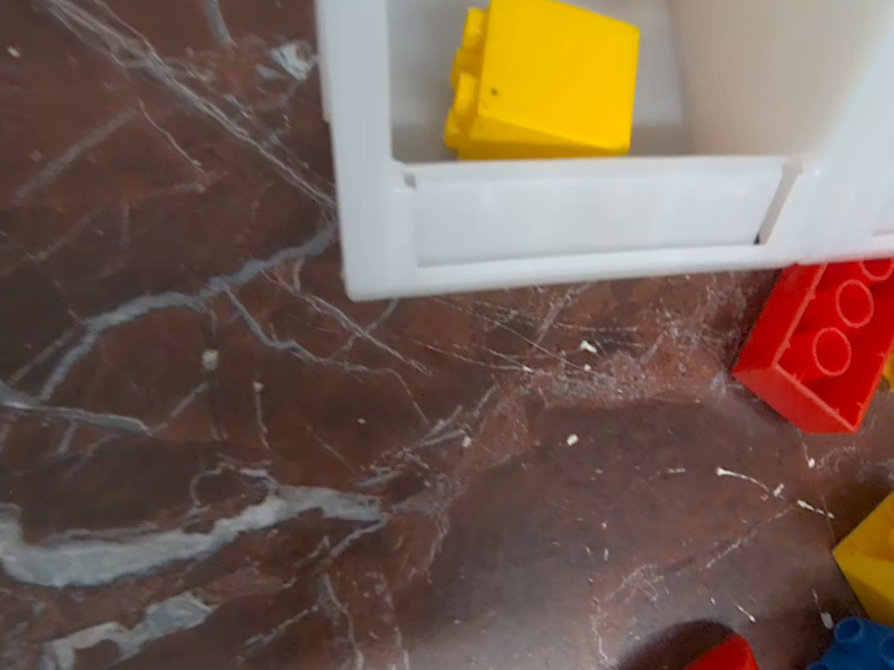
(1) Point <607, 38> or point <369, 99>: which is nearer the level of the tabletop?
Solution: point <607, 38>
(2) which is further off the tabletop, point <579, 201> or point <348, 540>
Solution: point <579, 201>
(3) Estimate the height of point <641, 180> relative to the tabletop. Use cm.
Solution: approx. 4.4cm
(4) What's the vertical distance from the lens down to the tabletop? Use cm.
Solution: approx. 16.4cm
